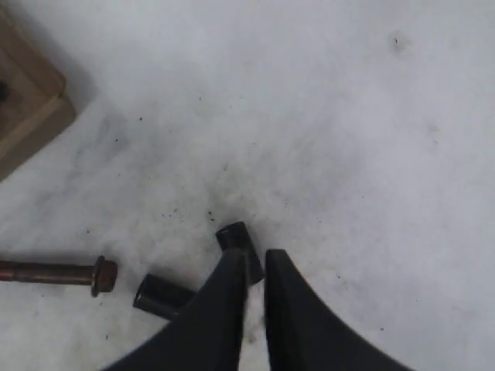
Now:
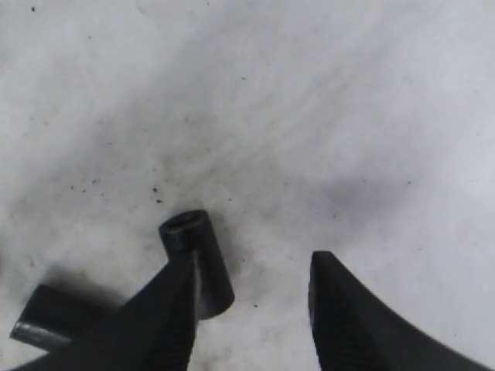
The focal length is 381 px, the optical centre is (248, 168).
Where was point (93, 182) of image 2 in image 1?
[175, 210]
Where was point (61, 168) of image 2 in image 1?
[156, 204]
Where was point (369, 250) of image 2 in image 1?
[345, 244]
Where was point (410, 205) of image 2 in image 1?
[365, 211]
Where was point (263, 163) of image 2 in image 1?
[271, 192]
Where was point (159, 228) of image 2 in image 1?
[215, 234]
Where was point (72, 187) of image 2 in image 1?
[162, 215]
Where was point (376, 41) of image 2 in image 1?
[324, 117]
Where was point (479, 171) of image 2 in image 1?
[404, 186]
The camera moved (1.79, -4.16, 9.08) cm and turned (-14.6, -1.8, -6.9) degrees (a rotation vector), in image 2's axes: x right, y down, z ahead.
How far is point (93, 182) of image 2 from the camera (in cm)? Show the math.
Match in image 1: (175, 210)
Lens distortion: small
With the camera's turn undone = (175, 210) rotated by (14.6, 1.8, 6.9) degrees = (188, 104)
Shift in x = 188 − 93 = 95 px
Pixels from centre = 188 − 248 = -60 px
Depth = (focal length × move right − pixels from centre × move ahead) / shift = (381 × 1.79 − (-60) × 9.08) / 95 = (681.99 − (-544.8)) / 95 = 1226.79 / 95 = 12.9 cm
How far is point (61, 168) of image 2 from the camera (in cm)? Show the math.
Match in image 1: (156, 204)
Lens distortion: small
With the camera's turn undone = (156, 204) rotated by (14.6, 1.8, 6.9) degrees = (170, 96)
Shift in x = 170 − 61 = 109 px
Pixels from centre = 170 − 248 = -78 px
Depth = (focal length × move right − pixels from centre × move ahead) / shift = (381 × 1.79 − (-78) × 9.08) / 109 = (681.99 − (-708.24)) / 109 = 1390.23 / 109 = 12.8 cm
